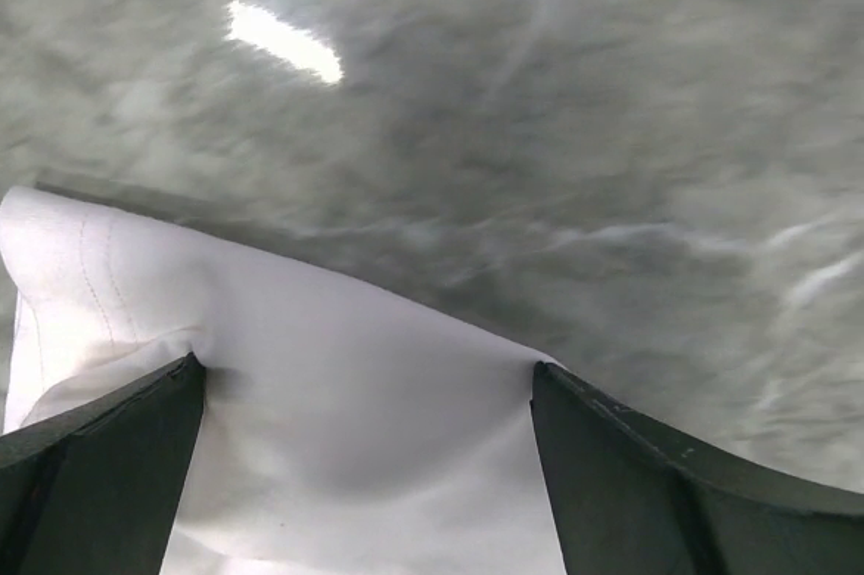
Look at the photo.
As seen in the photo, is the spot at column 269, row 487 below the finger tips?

Yes.

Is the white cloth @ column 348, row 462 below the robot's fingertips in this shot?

Yes.

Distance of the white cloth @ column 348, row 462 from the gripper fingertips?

3.1 centimeters away.

